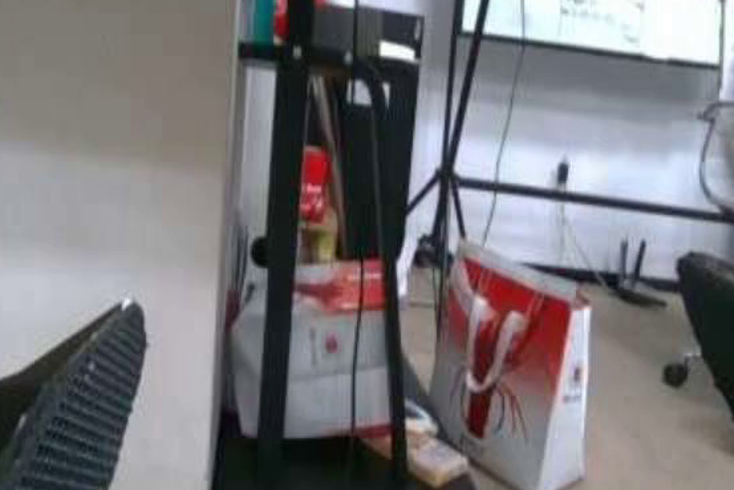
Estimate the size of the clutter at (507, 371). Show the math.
Real size ≈ 30.7 cm
Endpoints: (434, 368), (587, 375)
Size in the image = √((587 - 434)² + (375 - 368)²) = 153 px
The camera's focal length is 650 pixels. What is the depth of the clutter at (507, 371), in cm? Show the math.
Distance = focal length · real size / size in the image = 650 · 30.7 / 153 = 130.4 cm
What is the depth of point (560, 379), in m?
1.160
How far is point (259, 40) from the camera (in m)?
0.935
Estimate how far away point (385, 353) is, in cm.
101.6
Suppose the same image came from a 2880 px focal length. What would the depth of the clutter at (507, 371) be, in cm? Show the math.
Distance = focal length · real size / size in the image = 2880 · 30.7 / 153 = 577.9 cm
